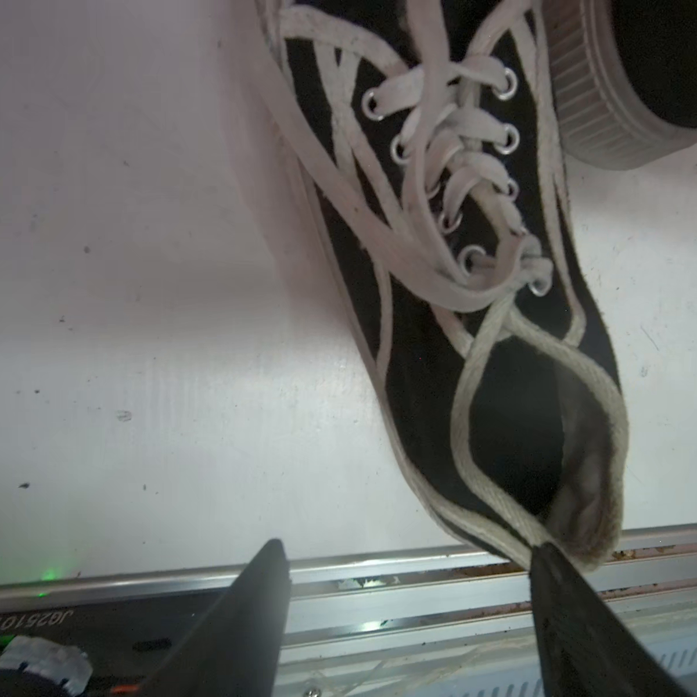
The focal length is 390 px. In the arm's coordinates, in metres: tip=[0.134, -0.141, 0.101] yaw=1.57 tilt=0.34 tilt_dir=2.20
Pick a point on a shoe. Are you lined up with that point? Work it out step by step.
Shoe: at (408, 97)
Where the gripper would land: (348, 406)
Offset right in the picture ≈ 0.015 m
Offset up in the picture ≈ 0.108 m
Picture right, in the arm's axes = (cos(yaw), sin(yaw)) = (cos(1.57), sin(1.57)) = (0.001, 1.000)
Picture up, in the arm's axes = (-sin(yaw), cos(yaw)) = (-1.000, 0.001)
Move = offset right * picture right + offset up * picture up = 0.015 * (0.001, 1.000) + 0.108 * (-1.000, 0.001) = (-0.108, 0.015) m
Goal = tip + move = (0.134, -0.141) + (-0.108, 0.015) = (0.026, -0.126) m
Distance to move = sqrt((-0.108)^2 + 0.015^2) = 0.109 m
Lined up (within 0.02 m)? 0.109 >= 0.02, so no
